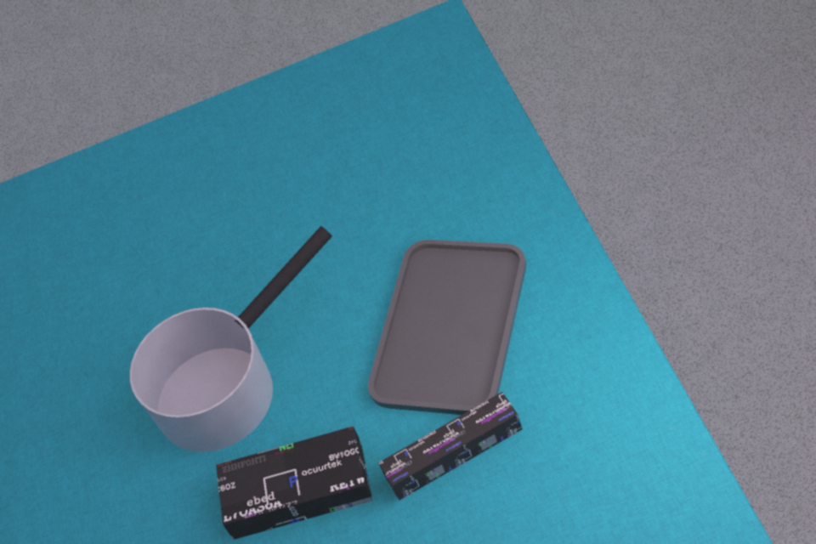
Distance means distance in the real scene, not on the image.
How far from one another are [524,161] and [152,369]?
1.995 feet

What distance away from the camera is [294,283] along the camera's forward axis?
2054 millimetres

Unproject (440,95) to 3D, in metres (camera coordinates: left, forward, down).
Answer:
(-0.050, 2.212, -0.270)

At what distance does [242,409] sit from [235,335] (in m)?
0.130

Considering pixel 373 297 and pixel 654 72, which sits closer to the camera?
pixel 373 297

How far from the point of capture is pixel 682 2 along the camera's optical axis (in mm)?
3185

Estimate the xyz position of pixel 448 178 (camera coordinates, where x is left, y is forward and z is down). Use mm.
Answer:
(-59, 2109, -137)

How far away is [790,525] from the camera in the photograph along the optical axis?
94.77 inches

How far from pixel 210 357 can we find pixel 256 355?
0.453 ft

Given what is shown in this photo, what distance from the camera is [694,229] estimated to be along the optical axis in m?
2.811

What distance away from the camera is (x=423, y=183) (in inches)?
83.21

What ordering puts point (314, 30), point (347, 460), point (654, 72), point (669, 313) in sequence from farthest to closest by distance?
point (314, 30) → point (654, 72) → point (669, 313) → point (347, 460)

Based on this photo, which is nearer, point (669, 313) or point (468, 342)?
point (468, 342)

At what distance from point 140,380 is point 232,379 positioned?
0.413ft

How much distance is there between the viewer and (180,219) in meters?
2.176

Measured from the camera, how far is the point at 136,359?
1.917m

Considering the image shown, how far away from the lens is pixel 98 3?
11.895ft
